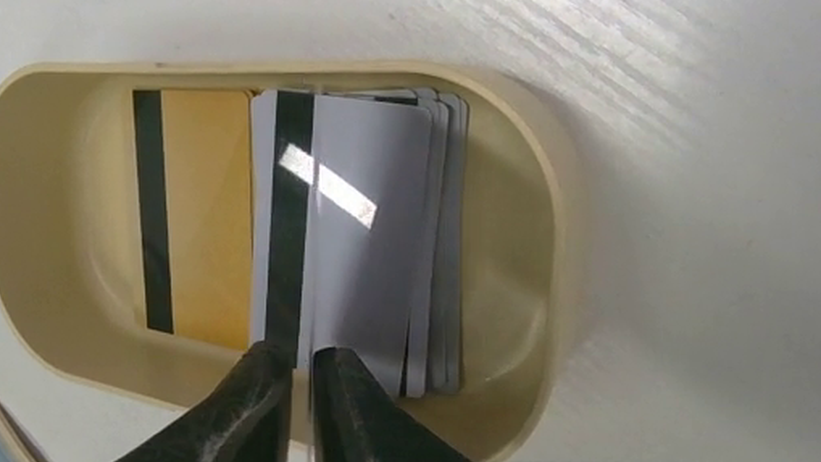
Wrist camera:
Operator: With the gripper heading straight on, would it pass within 1.8in of the whitish credit card at [360, 225]?
A: Yes
B: No
Robot: A
Operator: Relative position in the image: is the oval tray at [513, 411] right or left of the whitish credit card at [360, 225]?
A: right
B: left
Robot: A
